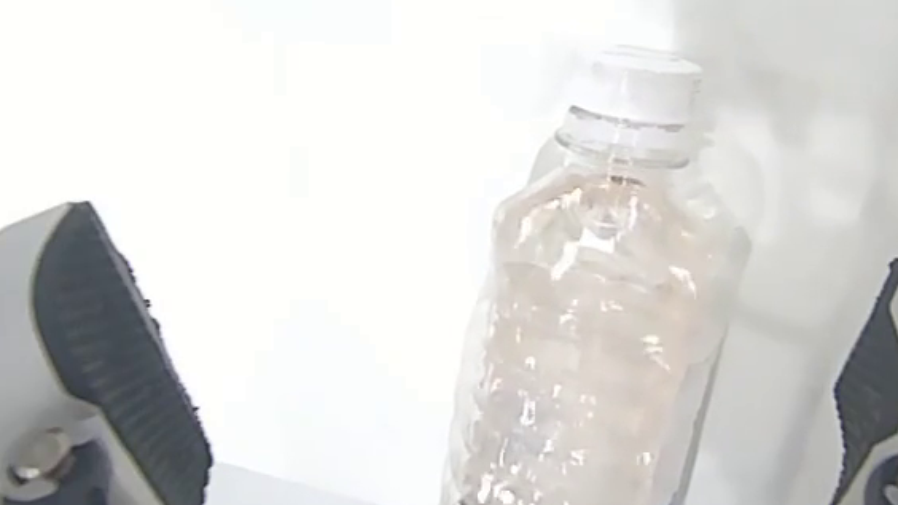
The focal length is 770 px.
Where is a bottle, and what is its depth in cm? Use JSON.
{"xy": [616, 255], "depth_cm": 18.1}
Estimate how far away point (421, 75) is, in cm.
21.8
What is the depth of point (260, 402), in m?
0.276
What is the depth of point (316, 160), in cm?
23.6
